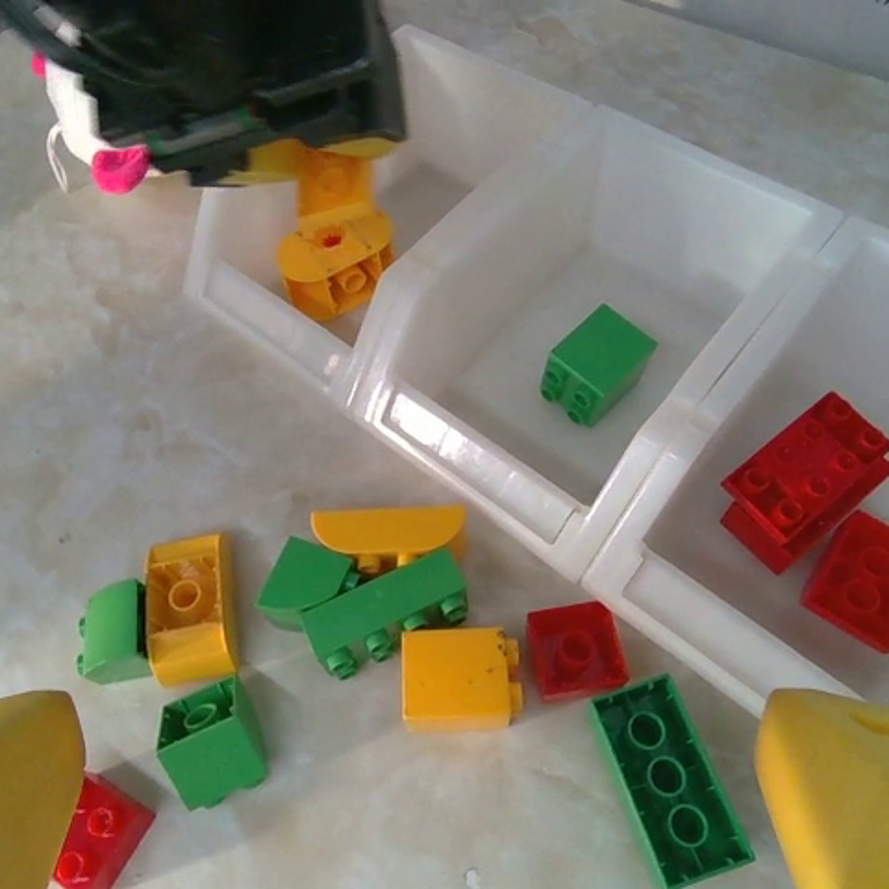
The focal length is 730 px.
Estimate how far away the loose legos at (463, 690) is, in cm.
26.5
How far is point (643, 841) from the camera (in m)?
0.24
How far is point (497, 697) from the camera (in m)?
0.26
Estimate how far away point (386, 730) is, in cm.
28.7
